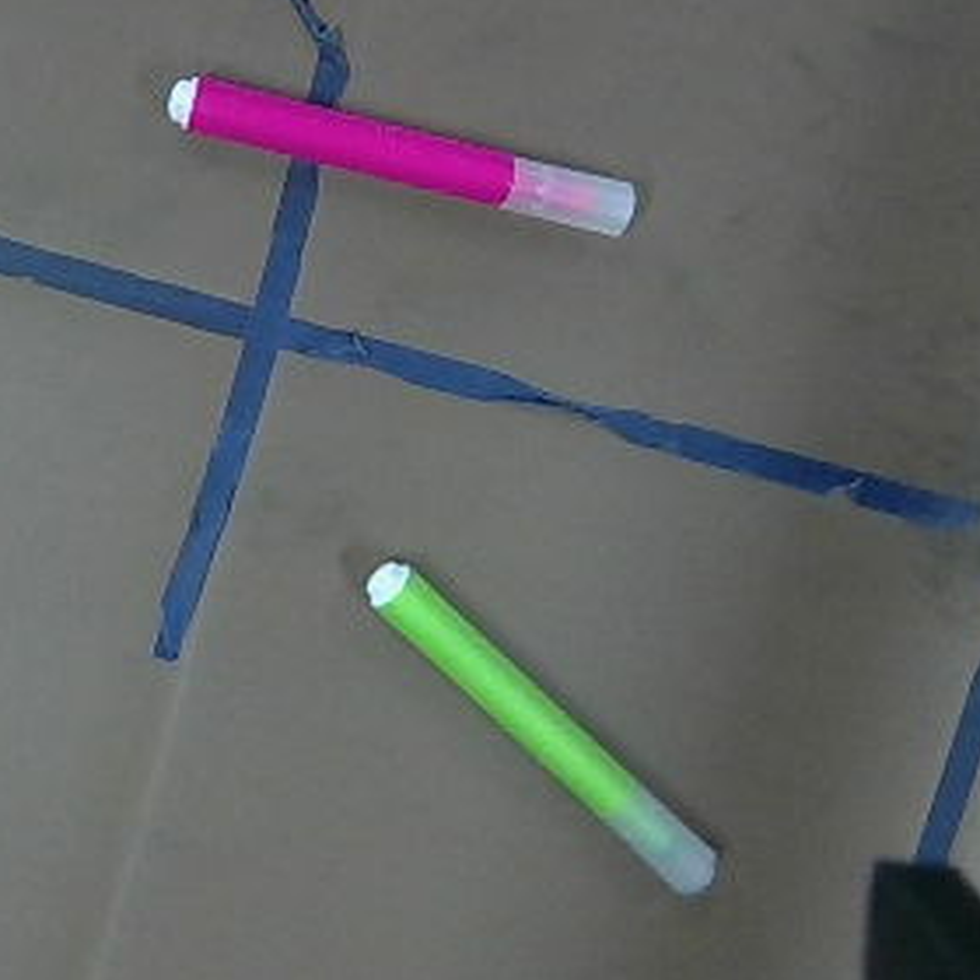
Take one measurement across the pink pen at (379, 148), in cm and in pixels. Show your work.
Actual size ≈ 13.6 cm
Endpoints: (169, 97), (635, 211)
Size in the image = √((635 − 169)² + (211 − 97)²) = 480 px
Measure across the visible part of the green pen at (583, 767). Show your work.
Actual size ≈ 13.6 cm
Endpoints: (375, 572), (707, 883)
Size in the image = √((707 − 375)² + (883 − 572)²) = 455 px
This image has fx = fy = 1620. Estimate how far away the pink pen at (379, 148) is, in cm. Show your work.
Distance from the camera = focal length × actual size ÷ size in the image = 1620 × 13.6 ÷ 480 = 45.9 cm
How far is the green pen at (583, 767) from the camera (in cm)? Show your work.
Distance from the camera = focal length × actual size ÷ size in the image = 1620 × 13.6 ÷ 455 = 48.4 cm
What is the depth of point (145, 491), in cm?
47.0
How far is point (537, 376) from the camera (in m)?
0.472
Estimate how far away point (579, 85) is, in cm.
46.6
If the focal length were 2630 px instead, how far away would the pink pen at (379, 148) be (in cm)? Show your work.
Distance from the camera = focal length × actual size ÷ size in the image = 2630 × 13.6 ÷ 480 = 74.5 cm
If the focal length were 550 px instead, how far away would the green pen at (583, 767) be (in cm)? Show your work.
Distance from the camera = focal length × actual size ÷ size in the image = 550 × 13.6 ÷ 455 = 16.4 cm
